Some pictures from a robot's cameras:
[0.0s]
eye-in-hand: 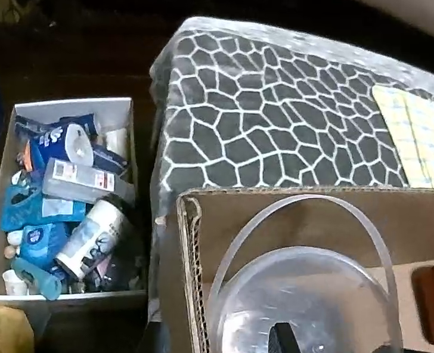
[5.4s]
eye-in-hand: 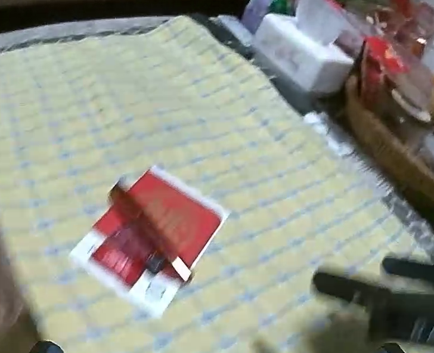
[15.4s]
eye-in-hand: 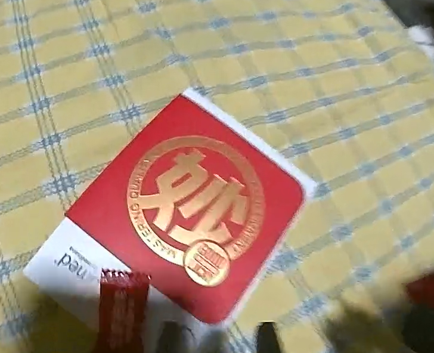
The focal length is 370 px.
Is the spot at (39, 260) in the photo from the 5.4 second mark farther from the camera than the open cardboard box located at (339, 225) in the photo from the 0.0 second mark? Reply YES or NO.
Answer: YES
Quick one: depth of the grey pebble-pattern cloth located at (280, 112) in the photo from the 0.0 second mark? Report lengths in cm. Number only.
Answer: 40.5
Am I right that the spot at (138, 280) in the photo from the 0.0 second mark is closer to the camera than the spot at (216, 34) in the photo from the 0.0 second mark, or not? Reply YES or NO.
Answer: NO
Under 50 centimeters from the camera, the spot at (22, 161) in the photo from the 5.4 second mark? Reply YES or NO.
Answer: YES
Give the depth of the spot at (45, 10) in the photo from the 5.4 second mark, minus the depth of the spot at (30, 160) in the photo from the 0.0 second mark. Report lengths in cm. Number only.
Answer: 32.1
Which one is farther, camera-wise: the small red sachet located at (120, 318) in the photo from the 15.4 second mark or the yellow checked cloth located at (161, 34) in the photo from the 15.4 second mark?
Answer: yellow checked cloth
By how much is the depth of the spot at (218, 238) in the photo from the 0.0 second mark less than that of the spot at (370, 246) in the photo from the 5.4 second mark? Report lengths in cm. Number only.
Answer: 23.1
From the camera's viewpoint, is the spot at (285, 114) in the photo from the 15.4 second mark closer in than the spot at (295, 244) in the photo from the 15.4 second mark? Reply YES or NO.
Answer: NO
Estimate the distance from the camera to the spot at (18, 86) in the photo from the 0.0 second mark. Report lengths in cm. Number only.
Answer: 85.0
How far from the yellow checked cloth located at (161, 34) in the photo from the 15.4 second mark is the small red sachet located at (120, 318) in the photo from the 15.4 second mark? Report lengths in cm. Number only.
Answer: 18.6
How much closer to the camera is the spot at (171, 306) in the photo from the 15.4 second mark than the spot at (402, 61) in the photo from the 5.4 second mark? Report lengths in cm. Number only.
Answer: 31.6
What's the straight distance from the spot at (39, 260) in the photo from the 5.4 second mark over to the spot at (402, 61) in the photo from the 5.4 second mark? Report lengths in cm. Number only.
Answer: 53.3
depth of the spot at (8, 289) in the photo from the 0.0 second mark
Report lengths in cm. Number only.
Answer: 52.5
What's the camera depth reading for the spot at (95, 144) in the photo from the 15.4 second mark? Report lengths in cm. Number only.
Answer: 19.7
